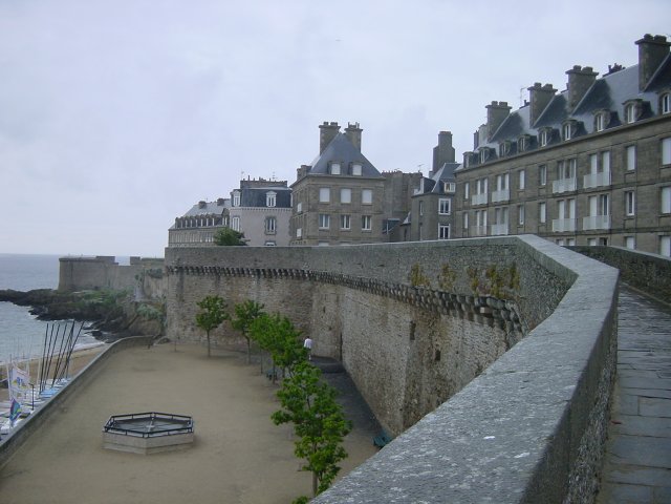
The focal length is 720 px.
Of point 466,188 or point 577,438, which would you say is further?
point 466,188

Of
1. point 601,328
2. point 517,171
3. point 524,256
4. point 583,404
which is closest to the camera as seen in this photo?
point 583,404

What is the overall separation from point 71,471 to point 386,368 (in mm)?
8489

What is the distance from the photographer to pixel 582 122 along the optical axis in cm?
3105

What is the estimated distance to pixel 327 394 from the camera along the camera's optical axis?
17.4 m

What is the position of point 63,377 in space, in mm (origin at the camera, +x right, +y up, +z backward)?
(-13873, -6389, -36969)

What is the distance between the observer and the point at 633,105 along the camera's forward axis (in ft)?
89.7

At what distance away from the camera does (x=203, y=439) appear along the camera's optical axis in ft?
66.8

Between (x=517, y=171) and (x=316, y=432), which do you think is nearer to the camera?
(x=316, y=432)

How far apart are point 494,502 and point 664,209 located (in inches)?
1044

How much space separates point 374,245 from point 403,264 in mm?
3430

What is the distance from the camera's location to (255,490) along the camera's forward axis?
1630cm

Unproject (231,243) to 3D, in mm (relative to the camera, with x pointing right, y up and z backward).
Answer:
(-6498, 555, -45156)

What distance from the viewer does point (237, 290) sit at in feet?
120

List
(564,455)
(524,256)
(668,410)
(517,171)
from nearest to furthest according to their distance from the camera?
(564,455) → (668,410) → (524,256) → (517,171)

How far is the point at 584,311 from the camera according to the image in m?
5.29

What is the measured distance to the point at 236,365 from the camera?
108 ft

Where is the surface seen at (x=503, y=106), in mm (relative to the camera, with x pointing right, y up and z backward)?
(9233, 7968, -39781)

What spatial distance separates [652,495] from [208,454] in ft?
54.0

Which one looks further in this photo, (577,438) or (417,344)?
(417,344)

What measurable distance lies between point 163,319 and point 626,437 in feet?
161

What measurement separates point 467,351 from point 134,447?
10071 millimetres

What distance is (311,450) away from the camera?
1594cm
